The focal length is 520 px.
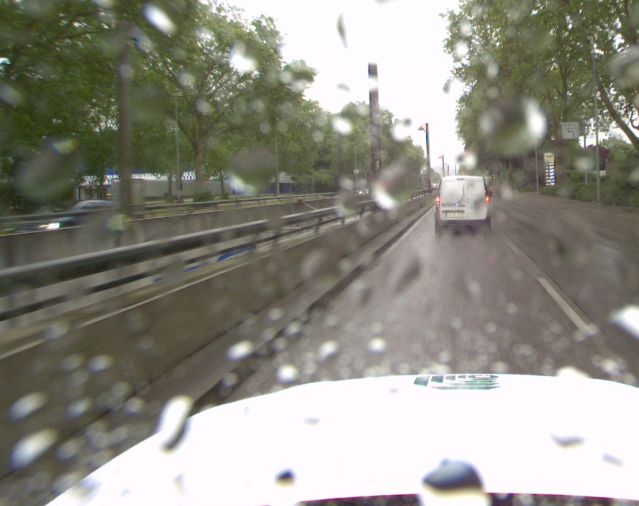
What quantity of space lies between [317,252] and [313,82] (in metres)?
41.3

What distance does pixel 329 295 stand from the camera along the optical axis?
713 centimetres

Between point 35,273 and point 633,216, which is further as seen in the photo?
point 633,216

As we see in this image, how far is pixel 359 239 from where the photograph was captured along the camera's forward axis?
472 inches

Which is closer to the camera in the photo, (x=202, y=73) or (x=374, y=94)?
(x=374, y=94)

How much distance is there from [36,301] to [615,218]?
16933 millimetres

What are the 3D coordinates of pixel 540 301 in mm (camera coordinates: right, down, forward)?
(2865, 652, 6390)

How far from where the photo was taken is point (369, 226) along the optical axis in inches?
517

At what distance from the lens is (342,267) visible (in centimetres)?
898

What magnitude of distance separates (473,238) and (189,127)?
51.8 m

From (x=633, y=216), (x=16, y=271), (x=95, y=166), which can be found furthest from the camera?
(x=95, y=166)

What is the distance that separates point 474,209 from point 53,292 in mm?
10892

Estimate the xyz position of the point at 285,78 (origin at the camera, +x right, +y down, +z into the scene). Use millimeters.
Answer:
(-2795, -15122, 45952)

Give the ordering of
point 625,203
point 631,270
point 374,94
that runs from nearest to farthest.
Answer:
point 631,270, point 374,94, point 625,203

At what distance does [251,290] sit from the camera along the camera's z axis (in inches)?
239

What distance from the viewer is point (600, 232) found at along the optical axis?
13.7m

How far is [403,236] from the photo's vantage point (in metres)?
15.1

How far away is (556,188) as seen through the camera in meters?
41.5

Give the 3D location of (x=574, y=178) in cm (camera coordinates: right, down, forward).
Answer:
(2402, -670, 4457)

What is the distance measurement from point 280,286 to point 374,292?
137cm

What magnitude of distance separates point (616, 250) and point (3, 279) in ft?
44.6

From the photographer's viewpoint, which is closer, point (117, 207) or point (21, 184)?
point (117, 207)

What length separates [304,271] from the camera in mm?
7808
